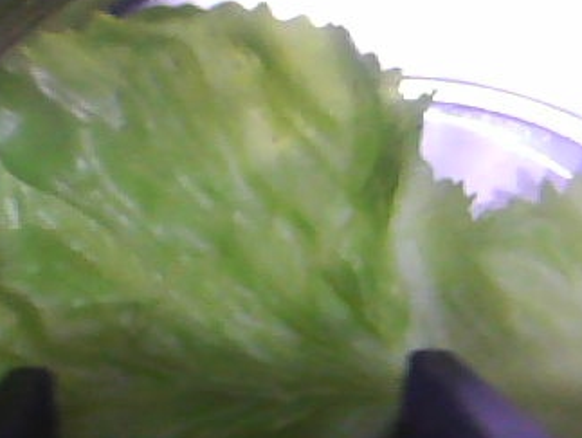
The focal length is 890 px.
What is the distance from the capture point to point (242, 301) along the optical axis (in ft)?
0.40

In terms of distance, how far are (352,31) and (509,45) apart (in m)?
0.03

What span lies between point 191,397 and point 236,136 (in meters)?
0.04

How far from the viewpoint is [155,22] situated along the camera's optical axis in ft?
0.44

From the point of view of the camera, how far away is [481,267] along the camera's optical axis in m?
0.12

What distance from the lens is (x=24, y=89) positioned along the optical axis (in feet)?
0.39

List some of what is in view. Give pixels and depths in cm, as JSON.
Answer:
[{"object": "bright green crinkly lettuce leaf", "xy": [173, 235], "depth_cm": 12.0}]

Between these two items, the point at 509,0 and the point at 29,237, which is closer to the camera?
the point at 29,237

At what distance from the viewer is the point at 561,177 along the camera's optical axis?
0.15 metres

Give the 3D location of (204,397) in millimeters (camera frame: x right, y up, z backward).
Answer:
(-12, -24, -120)

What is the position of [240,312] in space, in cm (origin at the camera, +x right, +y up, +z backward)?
(-0.7, -1.3, -12.1)

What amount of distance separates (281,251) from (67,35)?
4.7cm

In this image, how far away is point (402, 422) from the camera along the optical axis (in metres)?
0.12

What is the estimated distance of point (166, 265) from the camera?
0.12m

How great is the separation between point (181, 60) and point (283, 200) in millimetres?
24

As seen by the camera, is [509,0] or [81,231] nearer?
[81,231]

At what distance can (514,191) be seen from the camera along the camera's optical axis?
0.15 meters

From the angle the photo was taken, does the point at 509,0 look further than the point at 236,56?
Yes
